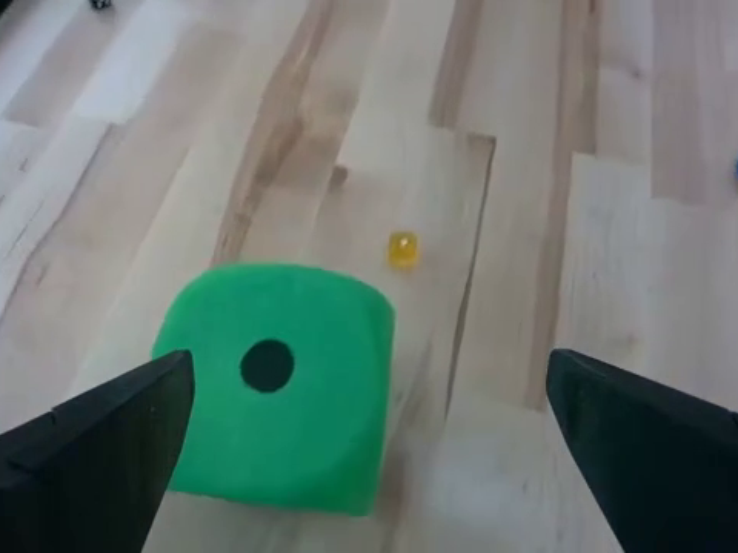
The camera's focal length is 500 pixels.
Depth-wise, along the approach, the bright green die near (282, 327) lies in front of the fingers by 51 mm.
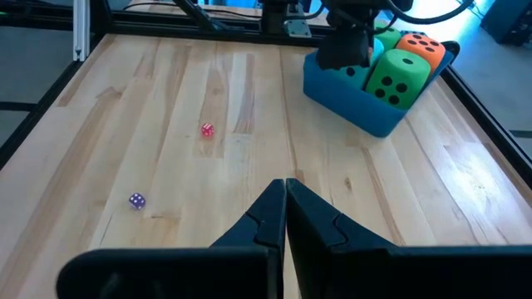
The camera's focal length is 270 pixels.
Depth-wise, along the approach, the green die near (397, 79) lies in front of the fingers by 347 mm.
